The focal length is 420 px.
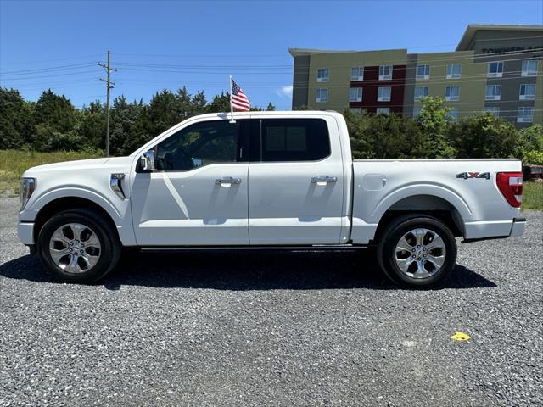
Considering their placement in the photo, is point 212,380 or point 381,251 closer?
point 212,380

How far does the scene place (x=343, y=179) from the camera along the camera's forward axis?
465 centimetres

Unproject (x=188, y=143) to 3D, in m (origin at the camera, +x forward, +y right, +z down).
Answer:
(4.80, -0.96, -0.69)

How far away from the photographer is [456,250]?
476 centimetres

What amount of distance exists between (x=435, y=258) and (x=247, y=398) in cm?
301

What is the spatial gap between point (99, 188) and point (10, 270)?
1891 millimetres

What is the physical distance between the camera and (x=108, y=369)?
2.97 metres

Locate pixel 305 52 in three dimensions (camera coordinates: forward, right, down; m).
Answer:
(64.94, 5.37, -23.53)

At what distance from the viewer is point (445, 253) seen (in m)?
4.75

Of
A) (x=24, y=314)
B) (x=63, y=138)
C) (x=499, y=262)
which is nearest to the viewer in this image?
(x=24, y=314)

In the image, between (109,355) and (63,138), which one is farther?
(63,138)

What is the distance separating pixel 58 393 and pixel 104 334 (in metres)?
0.86

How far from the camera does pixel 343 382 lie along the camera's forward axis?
9.28 feet

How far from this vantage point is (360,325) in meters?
3.77

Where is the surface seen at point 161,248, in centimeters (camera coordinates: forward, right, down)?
(480, -127, 51)

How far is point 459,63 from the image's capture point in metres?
57.5

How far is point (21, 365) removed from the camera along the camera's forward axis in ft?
9.77

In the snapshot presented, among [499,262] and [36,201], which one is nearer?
[36,201]

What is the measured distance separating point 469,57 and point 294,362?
2528 inches

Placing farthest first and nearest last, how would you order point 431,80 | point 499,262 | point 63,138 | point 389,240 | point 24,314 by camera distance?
point 63,138
point 431,80
point 499,262
point 389,240
point 24,314

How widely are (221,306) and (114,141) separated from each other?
68.6 metres

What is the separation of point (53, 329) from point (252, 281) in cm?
217

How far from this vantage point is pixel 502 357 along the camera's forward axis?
3.19m
